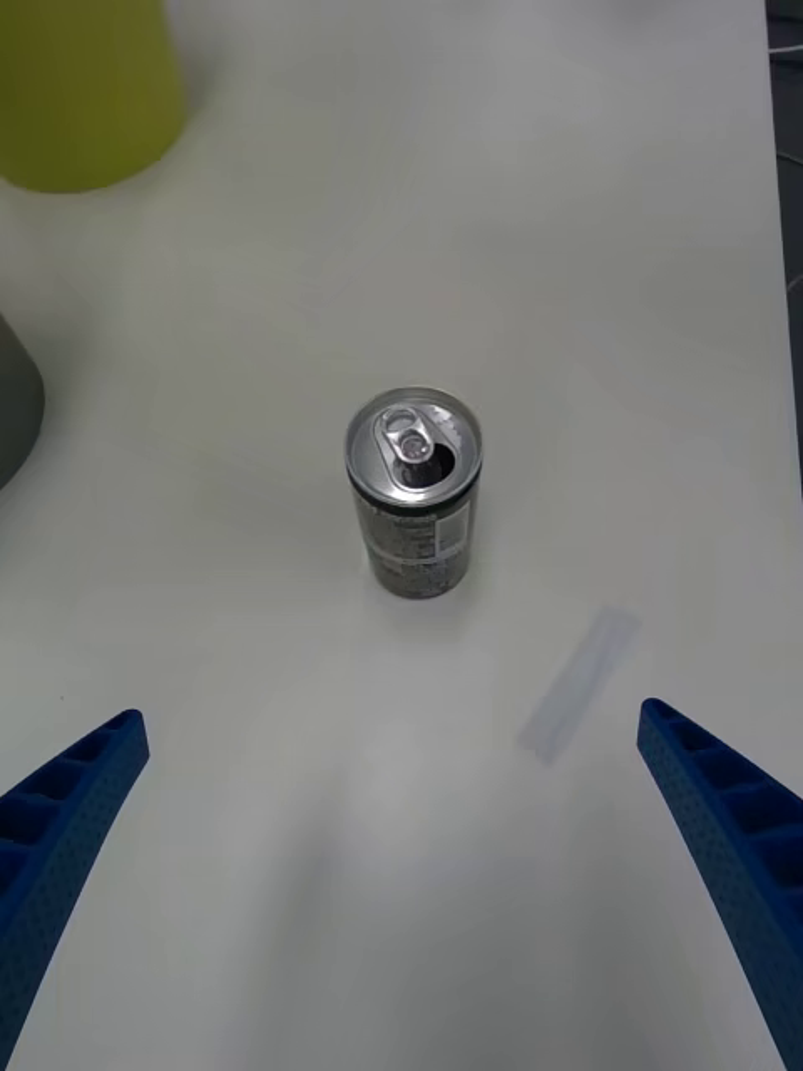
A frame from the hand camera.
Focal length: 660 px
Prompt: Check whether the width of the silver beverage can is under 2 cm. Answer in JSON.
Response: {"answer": false}

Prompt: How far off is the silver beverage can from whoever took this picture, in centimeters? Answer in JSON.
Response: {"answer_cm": 24.6}

